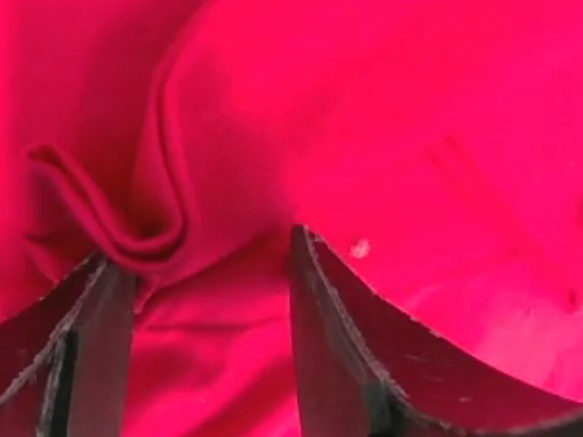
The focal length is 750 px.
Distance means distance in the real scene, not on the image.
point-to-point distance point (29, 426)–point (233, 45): 0.08 meters
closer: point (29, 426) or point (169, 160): point (29, 426)
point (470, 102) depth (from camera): 0.14 meters
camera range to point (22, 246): 0.14 meters
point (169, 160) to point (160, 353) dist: 0.04 meters
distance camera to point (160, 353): 0.16 meters
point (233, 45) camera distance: 0.13 meters
